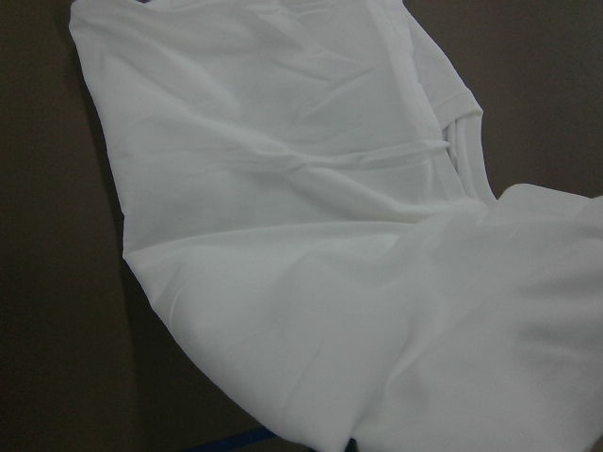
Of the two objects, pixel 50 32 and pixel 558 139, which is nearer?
pixel 50 32

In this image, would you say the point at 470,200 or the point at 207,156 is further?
the point at 470,200

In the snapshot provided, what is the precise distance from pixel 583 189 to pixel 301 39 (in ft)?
1.084

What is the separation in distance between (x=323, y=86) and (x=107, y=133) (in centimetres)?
19.3

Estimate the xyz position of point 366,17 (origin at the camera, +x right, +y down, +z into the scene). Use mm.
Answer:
(62, -205, 425)

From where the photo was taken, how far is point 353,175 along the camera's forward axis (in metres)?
0.403

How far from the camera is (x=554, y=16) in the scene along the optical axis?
481 millimetres

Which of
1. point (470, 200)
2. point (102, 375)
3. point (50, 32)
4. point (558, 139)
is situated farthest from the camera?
point (558, 139)

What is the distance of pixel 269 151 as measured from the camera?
387 millimetres

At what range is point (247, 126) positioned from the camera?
0.388m

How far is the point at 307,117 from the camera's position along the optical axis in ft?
1.315

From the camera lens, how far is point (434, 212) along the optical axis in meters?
0.398

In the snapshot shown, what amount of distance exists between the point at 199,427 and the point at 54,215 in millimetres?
204

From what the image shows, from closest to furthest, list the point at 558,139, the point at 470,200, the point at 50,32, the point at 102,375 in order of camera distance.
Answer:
the point at 102,375
the point at 50,32
the point at 470,200
the point at 558,139

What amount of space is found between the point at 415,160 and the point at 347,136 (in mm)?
69

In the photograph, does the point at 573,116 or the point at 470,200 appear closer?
the point at 470,200

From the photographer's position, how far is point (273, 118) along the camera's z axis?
0.394 metres

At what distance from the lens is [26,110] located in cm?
35.2

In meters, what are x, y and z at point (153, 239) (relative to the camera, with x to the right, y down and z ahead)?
(-0.120, 0.009, 0.355)

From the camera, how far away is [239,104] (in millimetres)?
389

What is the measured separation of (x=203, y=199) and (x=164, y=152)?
5.1 centimetres

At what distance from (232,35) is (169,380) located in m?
0.302

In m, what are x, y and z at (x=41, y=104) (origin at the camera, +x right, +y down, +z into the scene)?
(-0.211, -0.101, 0.354)
